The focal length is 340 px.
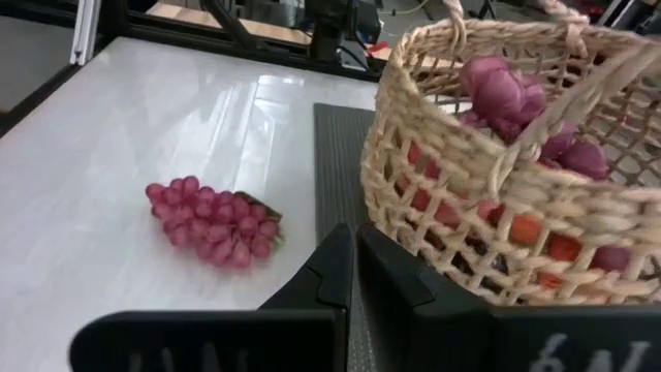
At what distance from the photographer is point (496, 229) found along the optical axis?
20.0 cm

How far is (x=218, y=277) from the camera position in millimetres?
303

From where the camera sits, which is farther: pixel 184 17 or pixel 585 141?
pixel 184 17

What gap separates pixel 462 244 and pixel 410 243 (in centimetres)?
4.1

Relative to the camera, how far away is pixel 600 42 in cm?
32.6

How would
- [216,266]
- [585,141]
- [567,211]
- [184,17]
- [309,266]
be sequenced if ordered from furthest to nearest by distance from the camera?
1. [184,17]
2. [585,141]
3. [216,266]
4. [567,211]
5. [309,266]

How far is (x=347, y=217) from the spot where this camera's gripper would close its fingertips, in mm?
276

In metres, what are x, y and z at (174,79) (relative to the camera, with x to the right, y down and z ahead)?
(-0.241, -0.164, 0.518)

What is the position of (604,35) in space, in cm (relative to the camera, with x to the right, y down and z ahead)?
(26.7, -14.4, 32.1)

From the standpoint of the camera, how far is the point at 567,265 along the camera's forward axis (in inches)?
7.28

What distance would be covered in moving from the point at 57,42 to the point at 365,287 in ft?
2.200

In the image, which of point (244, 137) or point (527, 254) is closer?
point (527, 254)

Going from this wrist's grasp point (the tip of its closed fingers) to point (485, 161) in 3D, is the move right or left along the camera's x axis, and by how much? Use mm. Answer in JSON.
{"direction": "right", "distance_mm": 81}

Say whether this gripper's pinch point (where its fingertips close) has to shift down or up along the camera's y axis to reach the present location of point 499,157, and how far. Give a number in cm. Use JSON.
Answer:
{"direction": "up", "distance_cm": 3.3}

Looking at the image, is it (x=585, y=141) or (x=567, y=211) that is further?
(x=585, y=141)

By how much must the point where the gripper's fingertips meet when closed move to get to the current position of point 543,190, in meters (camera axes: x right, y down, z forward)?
(0.104, -0.015, 0.069)

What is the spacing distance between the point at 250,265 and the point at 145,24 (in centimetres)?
53.8

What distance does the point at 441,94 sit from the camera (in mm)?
379

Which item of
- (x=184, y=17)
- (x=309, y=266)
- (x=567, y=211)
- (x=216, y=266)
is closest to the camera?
(x=309, y=266)

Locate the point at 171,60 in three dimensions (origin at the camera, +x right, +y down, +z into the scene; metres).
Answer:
(-0.263, -0.207, 0.556)

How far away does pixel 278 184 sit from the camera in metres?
0.401

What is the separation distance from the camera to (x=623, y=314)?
3.5cm

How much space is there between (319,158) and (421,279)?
386 mm

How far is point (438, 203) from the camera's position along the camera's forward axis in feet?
0.741

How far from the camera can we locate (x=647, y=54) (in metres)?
0.174

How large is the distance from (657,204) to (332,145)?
35.8 cm

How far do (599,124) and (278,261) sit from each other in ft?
1.282
